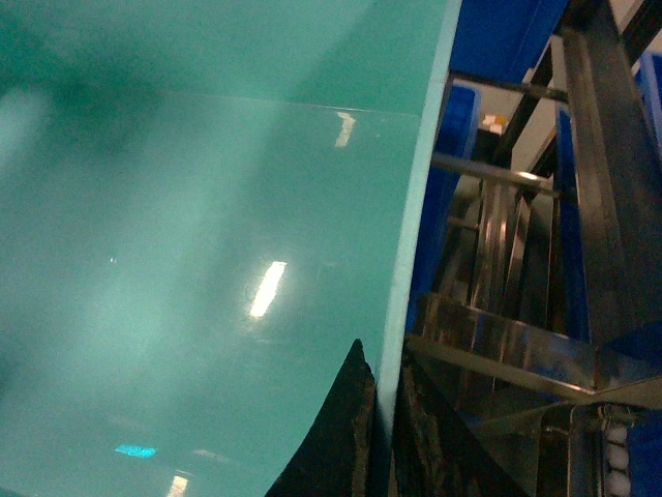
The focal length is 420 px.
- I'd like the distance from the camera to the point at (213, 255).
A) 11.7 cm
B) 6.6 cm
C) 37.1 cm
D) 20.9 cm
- D
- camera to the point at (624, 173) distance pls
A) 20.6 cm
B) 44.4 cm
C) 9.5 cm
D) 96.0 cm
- B
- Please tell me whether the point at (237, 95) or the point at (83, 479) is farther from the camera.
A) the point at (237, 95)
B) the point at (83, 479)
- A
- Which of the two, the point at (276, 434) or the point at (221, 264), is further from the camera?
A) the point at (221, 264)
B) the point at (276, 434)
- A
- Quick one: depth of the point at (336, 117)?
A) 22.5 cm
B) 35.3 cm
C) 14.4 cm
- A
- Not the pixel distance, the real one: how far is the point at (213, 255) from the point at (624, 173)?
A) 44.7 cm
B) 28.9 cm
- A
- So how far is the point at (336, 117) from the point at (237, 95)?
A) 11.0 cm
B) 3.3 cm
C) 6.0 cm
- C
